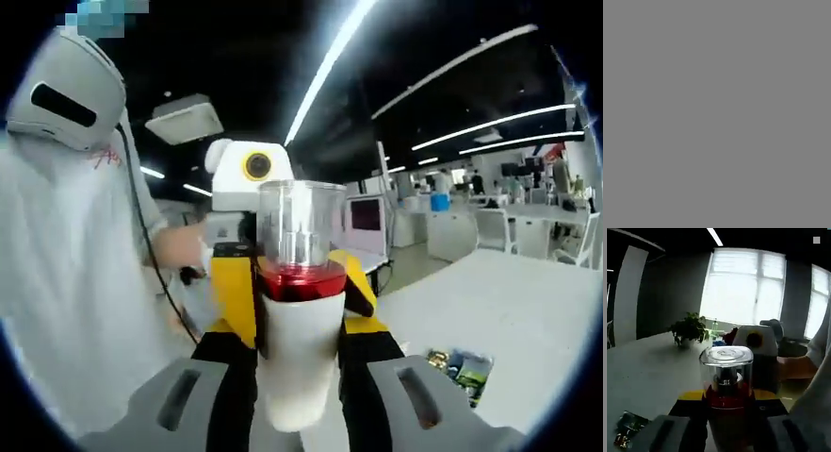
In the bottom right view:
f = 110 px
depth reading for the spot at column 723, row 289 - 7.8 ft
the spot at column 674, row 263 depth estimate - 8.2 ft
3D dist the spot at column 674, row 263 to the white bench @ column 633, row 375 - 10.3 ft
the white bench @ column 633, row 375 observed depth - 1.7 ft
sensor-to-spot at column 762, row 330 distance - 0.5 ft
camera range to the spot at column 761, row 330 - 0.5 ft
camera-to-spot at column 674, row 311 distance - 9.0 ft
